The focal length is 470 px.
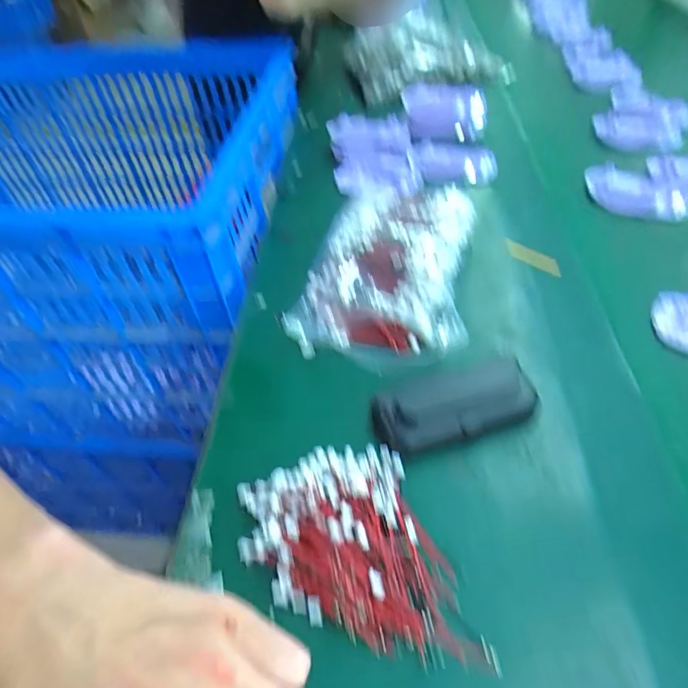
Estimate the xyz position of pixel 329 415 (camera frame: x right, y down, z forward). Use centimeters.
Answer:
(-1.2, 6.0, 39.5)

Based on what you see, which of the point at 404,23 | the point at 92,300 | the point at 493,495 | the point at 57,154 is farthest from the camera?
the point at 57,154

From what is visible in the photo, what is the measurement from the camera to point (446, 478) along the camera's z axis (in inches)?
11.65

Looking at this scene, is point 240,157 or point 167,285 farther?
point 240,157

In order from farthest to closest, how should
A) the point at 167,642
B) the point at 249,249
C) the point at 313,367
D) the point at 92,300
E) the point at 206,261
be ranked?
the point at 249,249 → the point at 92,300 → the point at 206,261 → the point at 313,367 → the point at 167,642

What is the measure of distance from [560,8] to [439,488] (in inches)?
35.52

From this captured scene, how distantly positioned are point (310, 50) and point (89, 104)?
36.8 centimetres

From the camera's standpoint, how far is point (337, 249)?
392 millimetres

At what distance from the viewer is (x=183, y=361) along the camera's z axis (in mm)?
556

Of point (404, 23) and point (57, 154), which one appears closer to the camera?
point (404, 23)

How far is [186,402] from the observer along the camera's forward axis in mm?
628

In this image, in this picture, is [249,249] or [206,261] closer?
[206,261]

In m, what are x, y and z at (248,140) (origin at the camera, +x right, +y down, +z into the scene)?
(-0.113, -0.241, 0.556)

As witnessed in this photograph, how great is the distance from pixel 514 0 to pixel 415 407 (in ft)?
3.427

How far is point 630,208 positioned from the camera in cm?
46.4

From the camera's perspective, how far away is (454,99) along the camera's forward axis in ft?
1.829

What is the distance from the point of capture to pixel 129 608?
177 mm

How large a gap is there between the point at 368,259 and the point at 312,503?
200 millimetres

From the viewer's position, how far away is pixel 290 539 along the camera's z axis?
10.51 inches

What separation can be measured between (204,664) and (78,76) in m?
0.857

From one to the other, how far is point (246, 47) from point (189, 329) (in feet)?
1.365

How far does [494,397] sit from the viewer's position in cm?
30.6

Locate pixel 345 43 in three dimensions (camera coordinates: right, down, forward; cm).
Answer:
(0.3, -46.6, 72.8)
